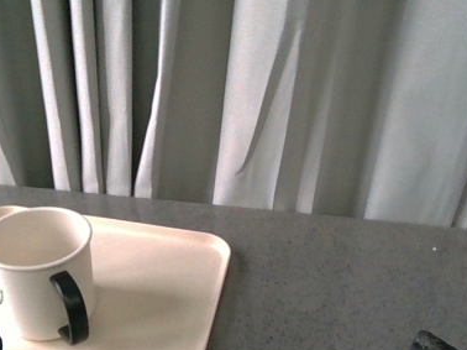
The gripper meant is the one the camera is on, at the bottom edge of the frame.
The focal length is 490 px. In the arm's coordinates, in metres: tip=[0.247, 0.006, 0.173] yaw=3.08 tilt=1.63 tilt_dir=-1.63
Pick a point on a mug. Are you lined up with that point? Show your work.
Mug: pixel (35, 249)
Spot straight below the gripper: below the picture
Offset right in the picture ≈ -0.136 m
Offset up in the picture ≈ 0.328 m
Picture right, in the arm's axes = (cos(yaw), sin(yaw)) = (cos(3.08), sin(3.08)) = (-0.998, 0.062)
Picture up, in the arm's axes = (-sin(yaw), cos(yaw)) = (-0.062, -0.998)
Move = offset right × picture right + offset up × picture up = -0.136 × (-0.998, 0.062) + 0.328 × (-0.062, -0.998) = (0.115, -0.336) m
Goal = tip + move = (0.247, 0.006) + (0.115, -0.336) = (0.362, -0.330) m
Distance to move = √(0.115² + (-0.336)²) = 0.355 m
Lined up (within 0.02 m)? 0.355 ≥ 0.02, so no
